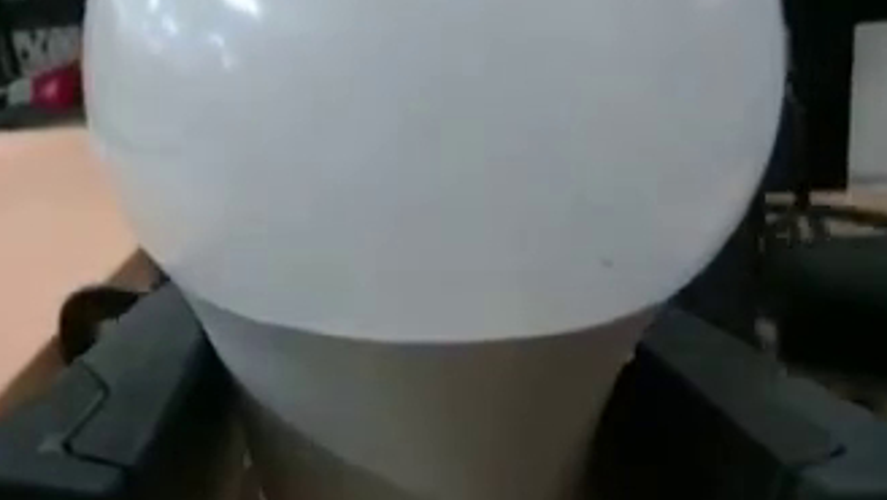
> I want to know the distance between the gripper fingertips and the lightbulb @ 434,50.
Around 6.0 cm.
